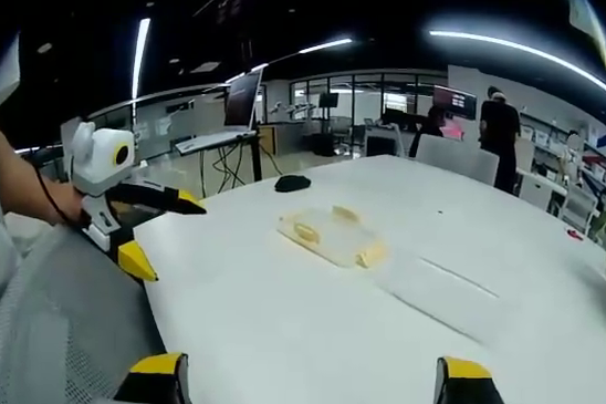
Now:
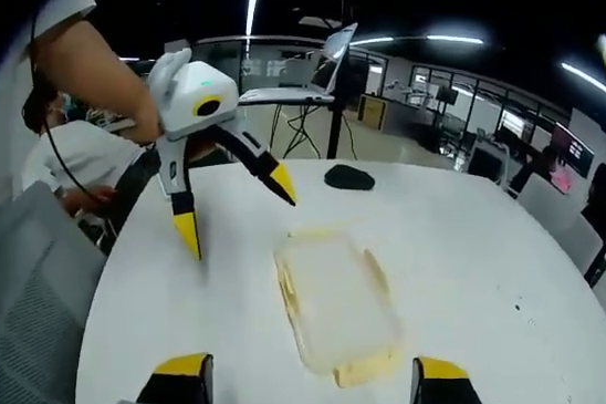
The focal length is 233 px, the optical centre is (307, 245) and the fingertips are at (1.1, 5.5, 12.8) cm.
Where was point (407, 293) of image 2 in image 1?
[370, 221]
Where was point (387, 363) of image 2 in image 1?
[382, 249]
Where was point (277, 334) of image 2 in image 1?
[306, 262]
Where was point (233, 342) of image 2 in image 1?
[278, 283]
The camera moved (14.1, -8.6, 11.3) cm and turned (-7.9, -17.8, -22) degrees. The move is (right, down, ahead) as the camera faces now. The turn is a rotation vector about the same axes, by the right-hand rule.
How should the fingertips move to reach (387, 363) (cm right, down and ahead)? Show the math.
In image 1: (382, 249)
Lens distortion: too large to triangulate
Estimated depth ~ 19.3 cm
Right of the camera ~ 7.6 cm
Down from the camera ~ 11.3 cm
Offset = (right, down, depth) - fingertips = (7.6, 11.3, 19.3) - (1.1, 5.5, 12.8) = (6.5, 5.8, 6.5) cm
Between the fingers? no
